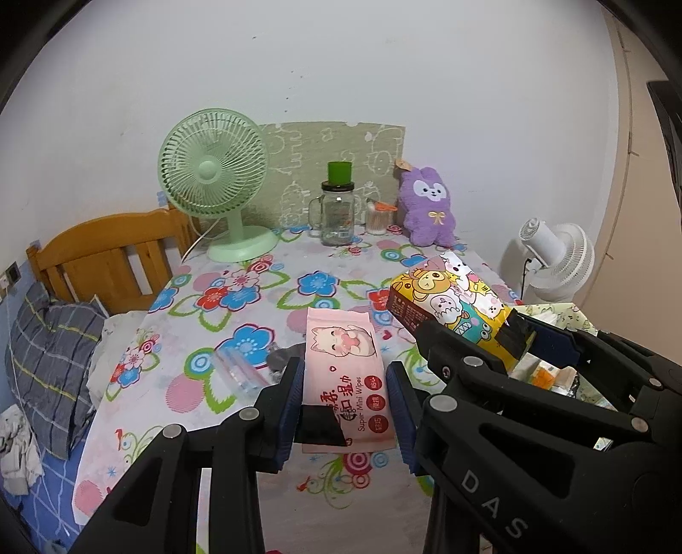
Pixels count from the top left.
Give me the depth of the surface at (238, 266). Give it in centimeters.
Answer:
Estimated at 51.5 cm.
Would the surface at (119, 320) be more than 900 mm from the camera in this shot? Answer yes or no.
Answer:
no
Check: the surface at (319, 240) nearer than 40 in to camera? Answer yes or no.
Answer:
yes
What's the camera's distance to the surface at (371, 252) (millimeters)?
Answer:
The surface at (371, 252) sits about 572 mm away.
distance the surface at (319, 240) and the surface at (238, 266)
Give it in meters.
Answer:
About 0.206 m, straight-line.
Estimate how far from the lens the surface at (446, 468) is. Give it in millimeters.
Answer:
52 mm, roughly.
